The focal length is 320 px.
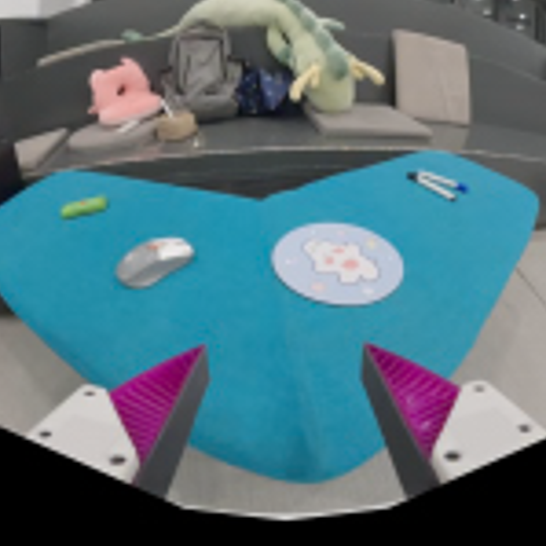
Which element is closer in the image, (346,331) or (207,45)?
(346,331)

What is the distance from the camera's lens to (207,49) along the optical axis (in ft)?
3.446

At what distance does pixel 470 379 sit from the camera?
0.756 metres

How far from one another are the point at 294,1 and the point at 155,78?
71.2 centimetres

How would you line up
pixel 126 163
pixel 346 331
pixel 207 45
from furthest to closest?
1. pixel 207 45
2. pixel 126 163
3. pixel 346 331

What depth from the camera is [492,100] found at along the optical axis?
1361mm

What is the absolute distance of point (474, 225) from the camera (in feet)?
1.860

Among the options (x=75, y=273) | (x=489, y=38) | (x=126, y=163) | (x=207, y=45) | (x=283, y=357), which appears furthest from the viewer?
(x=489, y=38)

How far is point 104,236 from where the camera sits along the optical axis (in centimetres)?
54.4

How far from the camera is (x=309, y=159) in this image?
94.6cm

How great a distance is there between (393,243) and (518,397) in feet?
2.238

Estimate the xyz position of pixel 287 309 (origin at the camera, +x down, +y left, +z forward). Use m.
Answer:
(0.047, -0.018, 0.410)

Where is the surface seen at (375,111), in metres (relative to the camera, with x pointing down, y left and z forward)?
(-0.706, -0.456, 1.244)

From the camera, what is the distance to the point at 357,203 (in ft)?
2.080

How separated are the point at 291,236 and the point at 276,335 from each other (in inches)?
8.16

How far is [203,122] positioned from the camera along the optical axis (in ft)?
3.968

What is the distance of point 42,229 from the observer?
1.850 feet

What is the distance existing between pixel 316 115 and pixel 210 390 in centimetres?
110.5

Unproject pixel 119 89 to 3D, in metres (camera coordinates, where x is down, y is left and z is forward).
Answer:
(-0.767, 0.687, 1.109)

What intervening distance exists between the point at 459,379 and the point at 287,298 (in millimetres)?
670

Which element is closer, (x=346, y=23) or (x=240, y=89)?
(x=240, y=89)

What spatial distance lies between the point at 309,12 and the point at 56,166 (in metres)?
1.151
